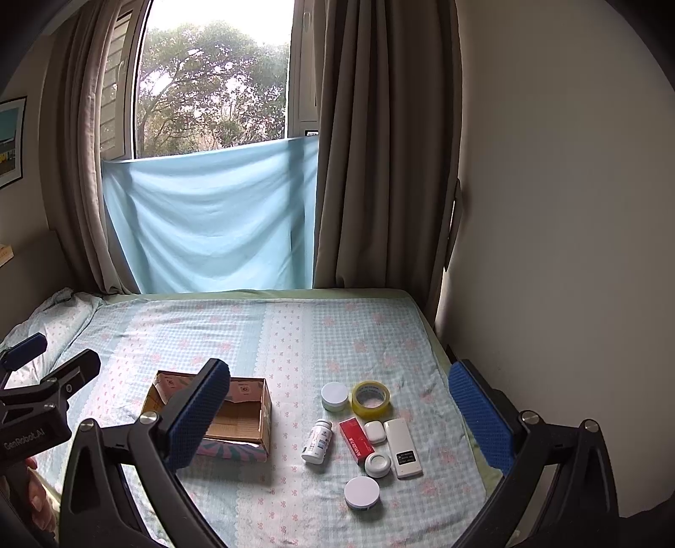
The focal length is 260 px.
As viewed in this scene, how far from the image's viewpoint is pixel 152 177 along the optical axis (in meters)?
0.94

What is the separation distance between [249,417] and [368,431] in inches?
11.62

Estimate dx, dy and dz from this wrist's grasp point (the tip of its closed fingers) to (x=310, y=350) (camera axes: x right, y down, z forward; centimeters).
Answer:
(-9.0, 16.7, 69.0)

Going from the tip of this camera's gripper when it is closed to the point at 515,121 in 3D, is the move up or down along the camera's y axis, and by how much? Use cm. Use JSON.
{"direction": "up", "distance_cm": 51.2}

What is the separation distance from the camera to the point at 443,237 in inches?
37.80

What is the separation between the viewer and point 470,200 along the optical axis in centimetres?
85.2

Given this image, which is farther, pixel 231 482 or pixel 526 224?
pixel 526 224

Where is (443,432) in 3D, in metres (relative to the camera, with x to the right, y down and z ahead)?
(0.266, 0.370, 0.547)

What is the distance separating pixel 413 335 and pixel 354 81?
3.016 ft

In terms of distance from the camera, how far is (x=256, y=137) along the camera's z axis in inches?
36.70

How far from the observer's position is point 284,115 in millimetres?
886

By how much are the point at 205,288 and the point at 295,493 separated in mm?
1110

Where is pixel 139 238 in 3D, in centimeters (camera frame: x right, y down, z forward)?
(-106.6, -26.0, 107.9)

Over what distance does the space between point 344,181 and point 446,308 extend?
69.9 cm

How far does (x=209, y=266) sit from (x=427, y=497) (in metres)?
1.28

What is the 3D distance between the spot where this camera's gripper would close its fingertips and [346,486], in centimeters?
44.8

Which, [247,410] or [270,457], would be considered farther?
[247,410]

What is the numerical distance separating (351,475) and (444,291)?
88.6cm

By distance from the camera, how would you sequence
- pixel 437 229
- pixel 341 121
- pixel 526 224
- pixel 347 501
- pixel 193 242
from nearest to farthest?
pixel 347 501
pixel 526 224
pixel 341 121
pixel 437 229
pixel 193 242

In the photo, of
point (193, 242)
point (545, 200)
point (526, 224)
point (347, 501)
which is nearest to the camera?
point (347, 501)

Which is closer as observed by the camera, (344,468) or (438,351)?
(344,468)

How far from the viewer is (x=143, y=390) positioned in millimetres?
589

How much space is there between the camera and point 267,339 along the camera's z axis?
851 millimetres

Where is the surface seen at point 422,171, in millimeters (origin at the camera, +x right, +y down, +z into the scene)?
(313, -430, 871)

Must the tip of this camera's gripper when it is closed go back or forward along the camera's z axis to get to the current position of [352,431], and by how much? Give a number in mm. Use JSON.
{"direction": "forward", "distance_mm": 406}

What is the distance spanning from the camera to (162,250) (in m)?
1.12

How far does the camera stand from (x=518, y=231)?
1.982ft
